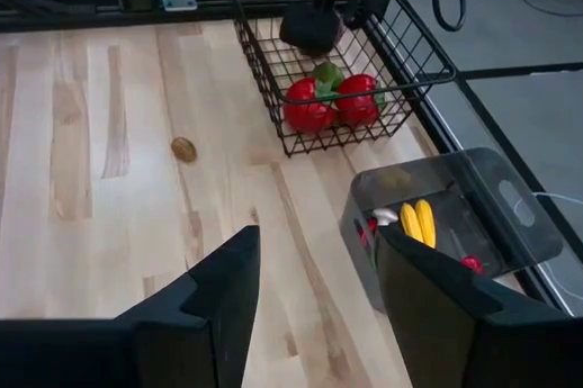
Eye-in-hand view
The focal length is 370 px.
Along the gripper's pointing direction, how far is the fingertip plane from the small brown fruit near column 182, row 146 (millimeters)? approx. 333 mm
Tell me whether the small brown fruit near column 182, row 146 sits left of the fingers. yes
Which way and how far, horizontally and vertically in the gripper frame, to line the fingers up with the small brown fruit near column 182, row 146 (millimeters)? 143 mm left, 58 mm down
